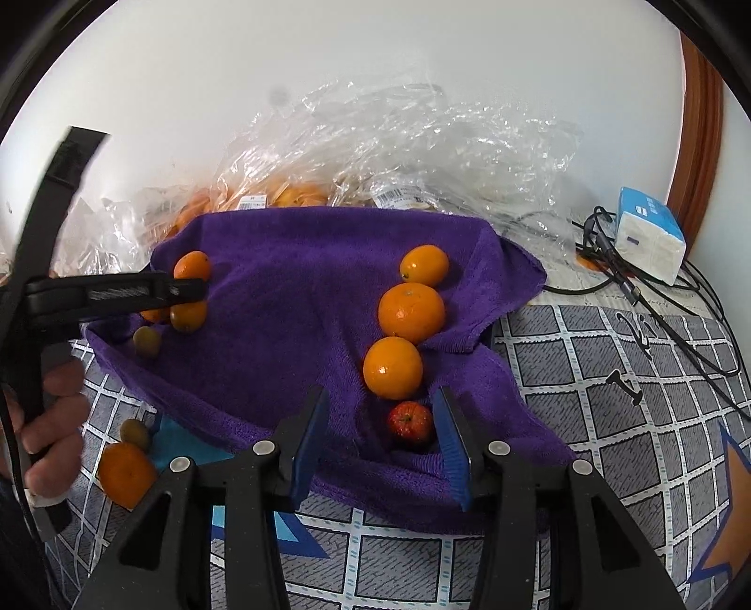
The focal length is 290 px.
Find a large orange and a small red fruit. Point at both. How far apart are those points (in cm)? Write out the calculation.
Large orange: pixel (410, 310), depth ≈ 16.1 cm
Small red fruit: pixel (410, 420), depth ≈ 12.5 cm
Offset in the image plane ≈ 5.1 cm
Depth offset = 16.1 − 12.5 = 3.6 cm
Distance = √(offset in the image plane² + depth offset²) = √(5.1² + 3.6²) = 6.2 cm
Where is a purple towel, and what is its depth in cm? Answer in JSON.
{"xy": [298, 285], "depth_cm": 22.3}
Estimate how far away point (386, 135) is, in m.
0.284
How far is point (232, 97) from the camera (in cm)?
28.9
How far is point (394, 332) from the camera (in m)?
0.167
